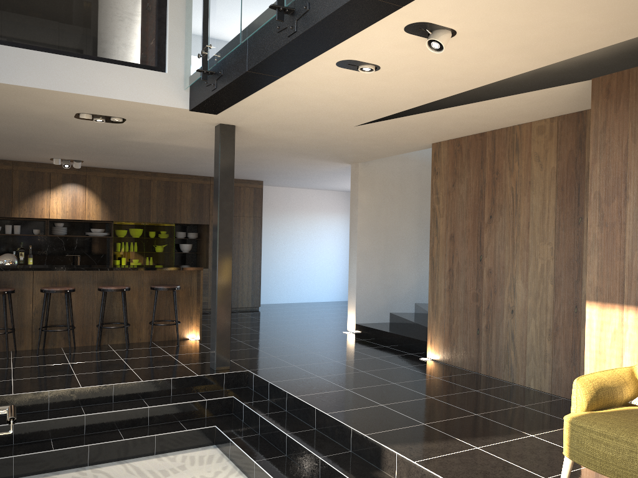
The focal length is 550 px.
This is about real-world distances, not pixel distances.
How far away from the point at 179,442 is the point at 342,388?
5.29ft

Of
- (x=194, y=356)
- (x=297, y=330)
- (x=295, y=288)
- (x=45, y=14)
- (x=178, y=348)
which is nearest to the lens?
(x=194, y=356)

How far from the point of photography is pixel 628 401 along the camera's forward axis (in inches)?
131

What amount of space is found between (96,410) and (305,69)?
359cm

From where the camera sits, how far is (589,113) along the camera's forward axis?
5.05 m

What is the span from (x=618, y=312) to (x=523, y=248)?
1.79 meters

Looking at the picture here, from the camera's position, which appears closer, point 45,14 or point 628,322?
point 628,322

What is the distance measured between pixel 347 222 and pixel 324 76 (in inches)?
373

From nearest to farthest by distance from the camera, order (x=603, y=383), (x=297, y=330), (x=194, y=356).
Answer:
1. (x=603, y=383)
2. (x=194, y=356)
3. (x=297, y=330)

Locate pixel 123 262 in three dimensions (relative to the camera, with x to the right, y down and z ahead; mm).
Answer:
(-3749, 303, 10603)

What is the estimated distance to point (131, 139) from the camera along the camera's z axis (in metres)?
7.06

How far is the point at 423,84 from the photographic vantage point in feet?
14.4

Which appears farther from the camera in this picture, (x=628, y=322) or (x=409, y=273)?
(x=409, y=273)

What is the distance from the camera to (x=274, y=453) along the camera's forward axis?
15.2 feet

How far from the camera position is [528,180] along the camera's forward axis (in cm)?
562

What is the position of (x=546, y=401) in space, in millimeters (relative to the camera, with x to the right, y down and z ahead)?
(2104, 1430, 5104)

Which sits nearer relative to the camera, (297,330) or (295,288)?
(297,330)

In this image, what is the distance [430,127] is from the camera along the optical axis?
19.7ft

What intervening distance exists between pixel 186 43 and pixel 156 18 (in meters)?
0.39

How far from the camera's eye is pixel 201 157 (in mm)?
8522

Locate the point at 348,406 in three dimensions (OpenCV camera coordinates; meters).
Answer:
(0.26, 1.39, 4.79)

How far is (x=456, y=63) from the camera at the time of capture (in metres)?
3.86

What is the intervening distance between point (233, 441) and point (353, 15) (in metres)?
3.65
